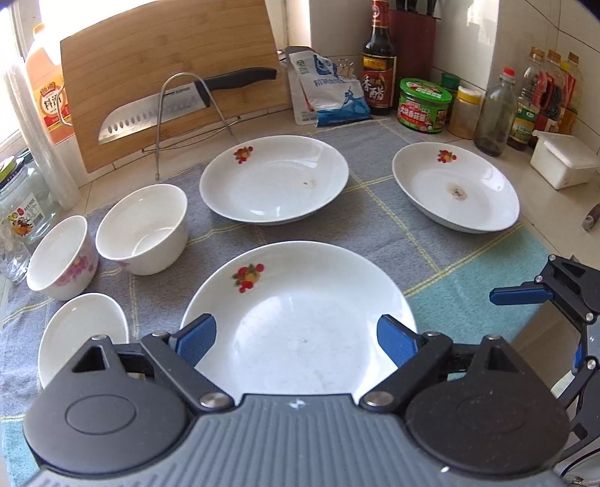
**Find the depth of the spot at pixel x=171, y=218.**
299 millimeters

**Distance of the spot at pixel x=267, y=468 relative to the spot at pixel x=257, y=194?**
328 millimeters

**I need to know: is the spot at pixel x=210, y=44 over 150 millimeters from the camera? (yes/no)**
yes

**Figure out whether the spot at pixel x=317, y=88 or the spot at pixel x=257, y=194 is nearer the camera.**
the spot at pixel x=257, y=194

